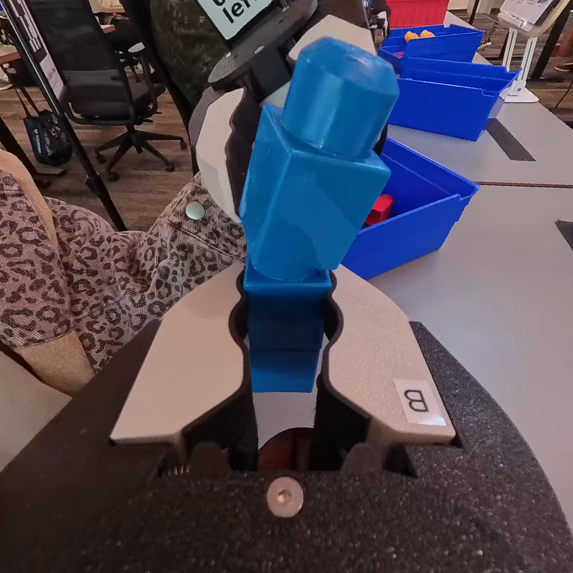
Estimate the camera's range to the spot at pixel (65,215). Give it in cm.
Maybe 27.0 cm.
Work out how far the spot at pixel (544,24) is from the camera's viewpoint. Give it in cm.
It's 68.6 cm away.
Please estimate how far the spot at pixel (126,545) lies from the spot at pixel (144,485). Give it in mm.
My estimate is 11 mm.
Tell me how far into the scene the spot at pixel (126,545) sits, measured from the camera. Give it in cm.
4.5 cm from the camera.
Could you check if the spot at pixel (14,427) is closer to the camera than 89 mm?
nope
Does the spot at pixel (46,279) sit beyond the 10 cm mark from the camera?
yep
